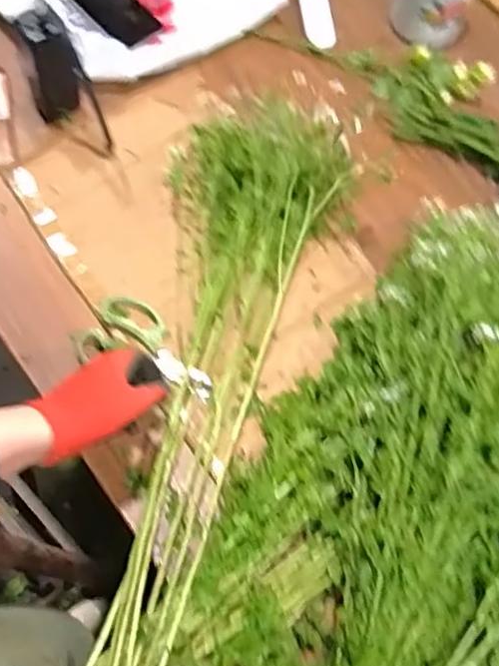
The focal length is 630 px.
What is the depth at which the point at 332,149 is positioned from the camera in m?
0.768

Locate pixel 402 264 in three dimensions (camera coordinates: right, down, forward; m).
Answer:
(0.171, -0.070, 0.755)

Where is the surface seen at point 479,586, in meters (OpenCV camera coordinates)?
(0.224, 0.254, 0.609)

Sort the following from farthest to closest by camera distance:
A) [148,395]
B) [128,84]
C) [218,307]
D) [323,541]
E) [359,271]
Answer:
1. [128,84]
2. [359,271]
3. [218,307]
4. [323,541]
5. [148,395]

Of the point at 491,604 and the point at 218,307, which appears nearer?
the point at 491,604

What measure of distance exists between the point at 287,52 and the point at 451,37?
243 mm

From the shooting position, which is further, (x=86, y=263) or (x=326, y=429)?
(x=86, y=263)

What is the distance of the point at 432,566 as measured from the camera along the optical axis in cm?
55.3

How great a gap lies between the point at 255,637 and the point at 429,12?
0.829 metres

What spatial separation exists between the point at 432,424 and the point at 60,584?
31.66 inches

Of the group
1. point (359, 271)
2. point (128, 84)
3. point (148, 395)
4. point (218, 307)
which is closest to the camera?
point (148, 395)

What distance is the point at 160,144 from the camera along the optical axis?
0.852 m

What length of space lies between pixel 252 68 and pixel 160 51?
5.17 inches

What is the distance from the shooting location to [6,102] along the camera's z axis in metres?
0.900

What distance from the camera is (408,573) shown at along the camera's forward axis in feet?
1.816

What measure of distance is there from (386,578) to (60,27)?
69.4cm

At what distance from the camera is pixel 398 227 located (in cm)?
85.4

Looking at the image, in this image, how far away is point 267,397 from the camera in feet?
2.423

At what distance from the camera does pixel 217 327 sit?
73.3 cm

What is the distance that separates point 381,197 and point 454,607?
50.4 centimetres

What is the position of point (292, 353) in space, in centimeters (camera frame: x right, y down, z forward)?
(4.8, 3.2, 76.2)

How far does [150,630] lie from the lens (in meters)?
0.595
